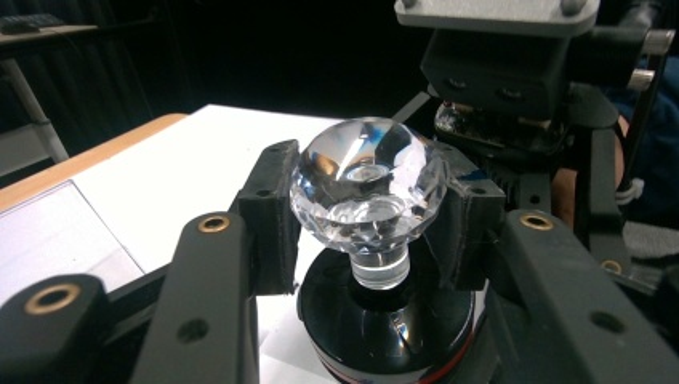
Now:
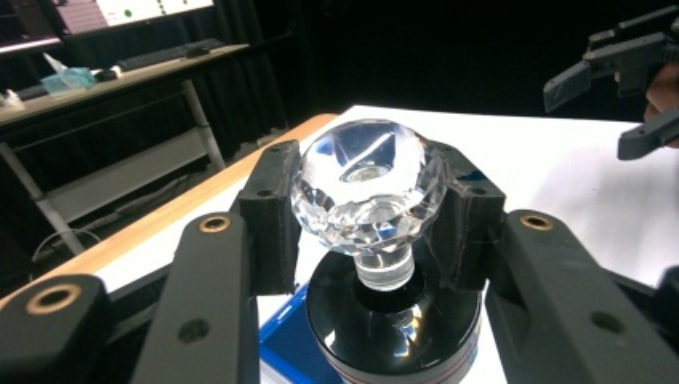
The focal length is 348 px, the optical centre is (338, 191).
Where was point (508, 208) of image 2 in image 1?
hidden
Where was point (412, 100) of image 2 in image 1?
[292, 101]
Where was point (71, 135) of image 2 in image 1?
out of view
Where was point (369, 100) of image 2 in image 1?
[247, 99]
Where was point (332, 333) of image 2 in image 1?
moved
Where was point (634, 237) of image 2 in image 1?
hidden
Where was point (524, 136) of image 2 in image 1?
hidden
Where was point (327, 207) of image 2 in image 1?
moved
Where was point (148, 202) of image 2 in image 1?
out of view
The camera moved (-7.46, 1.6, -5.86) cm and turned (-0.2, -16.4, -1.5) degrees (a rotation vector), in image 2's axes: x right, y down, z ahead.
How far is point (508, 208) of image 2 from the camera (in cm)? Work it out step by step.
Same point in image 1: hidden, so can't triangulate
Estimated depth ≈ 34.7 cm
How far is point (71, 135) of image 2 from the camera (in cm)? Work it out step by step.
Same point in image 1: out of view, so can't triangulate
Estimated depth ≈ 138.5 cm
